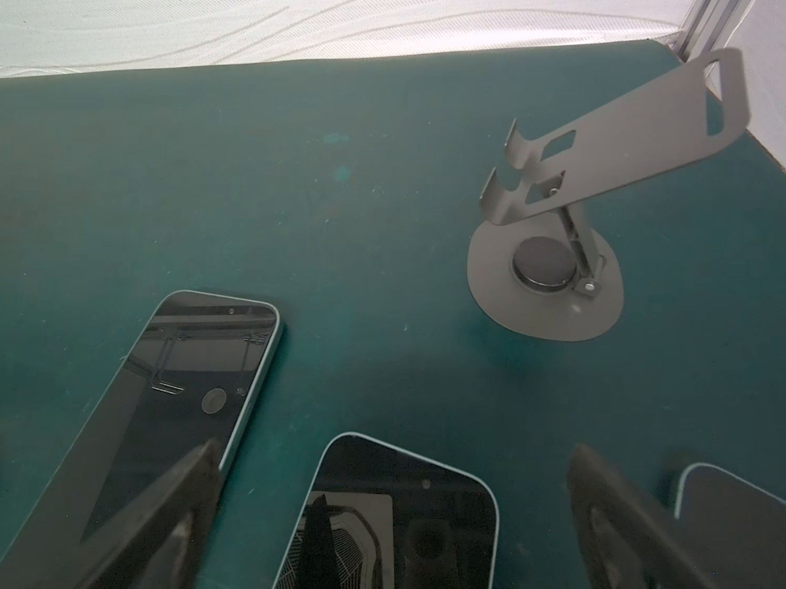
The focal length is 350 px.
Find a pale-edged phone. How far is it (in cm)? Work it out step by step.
Location: (394, 521)
Edges: (301, 510), (497, 510)
Size in the image = 497 − 301 = 196 px
Actual size ≈ 7.8 cm
Depth = focal length × actual size / size in the image = 350 × 7.8 / 196 = 13.9 cm
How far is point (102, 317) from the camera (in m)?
0.208
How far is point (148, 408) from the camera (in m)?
0.172
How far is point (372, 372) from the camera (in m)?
0.178
